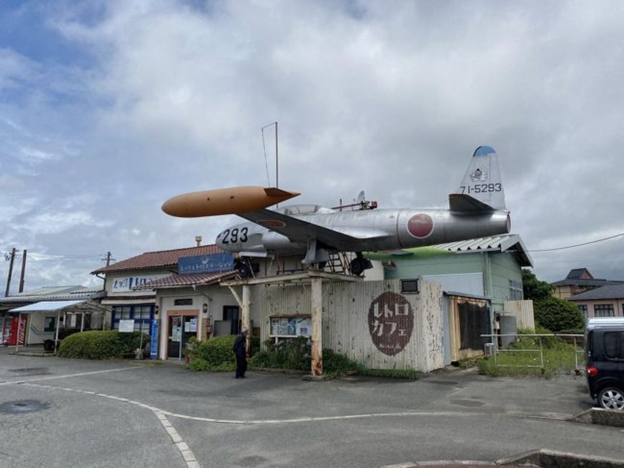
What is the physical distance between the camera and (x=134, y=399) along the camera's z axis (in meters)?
12.3

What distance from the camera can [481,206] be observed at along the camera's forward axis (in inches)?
511

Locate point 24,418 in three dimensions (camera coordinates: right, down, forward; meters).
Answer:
(-6.07, 3.88, 10.02)

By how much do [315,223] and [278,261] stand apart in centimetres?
762

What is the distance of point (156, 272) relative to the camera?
2867 cm

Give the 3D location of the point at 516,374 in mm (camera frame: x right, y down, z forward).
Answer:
(6589, 4524, 15328)

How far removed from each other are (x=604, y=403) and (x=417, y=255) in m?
16.7

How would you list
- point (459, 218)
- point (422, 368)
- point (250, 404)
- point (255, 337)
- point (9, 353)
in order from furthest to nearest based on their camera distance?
point (9, 353)
point (255, 337)
point (422, 368)
point (459, 218)
point (250, 404)

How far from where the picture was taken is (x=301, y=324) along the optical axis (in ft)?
61.3

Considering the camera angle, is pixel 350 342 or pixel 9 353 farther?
pixel 9 353

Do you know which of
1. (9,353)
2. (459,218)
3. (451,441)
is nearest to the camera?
(451,441)

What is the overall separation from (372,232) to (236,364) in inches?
277

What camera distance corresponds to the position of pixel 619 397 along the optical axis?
31.4 ft

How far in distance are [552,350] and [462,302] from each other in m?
5.00

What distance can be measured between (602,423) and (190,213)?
9221 millimetres

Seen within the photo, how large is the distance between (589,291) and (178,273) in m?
46.6

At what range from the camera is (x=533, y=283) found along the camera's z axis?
32406 millimetres

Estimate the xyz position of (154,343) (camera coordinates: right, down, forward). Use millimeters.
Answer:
(-8355, 5811, 25203)

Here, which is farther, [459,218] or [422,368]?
[422,368]

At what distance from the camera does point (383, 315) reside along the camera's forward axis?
1689 centimetres

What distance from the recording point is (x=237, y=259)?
64.1 feet

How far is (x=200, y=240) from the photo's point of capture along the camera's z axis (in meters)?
32.4

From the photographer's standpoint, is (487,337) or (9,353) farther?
(9,353)
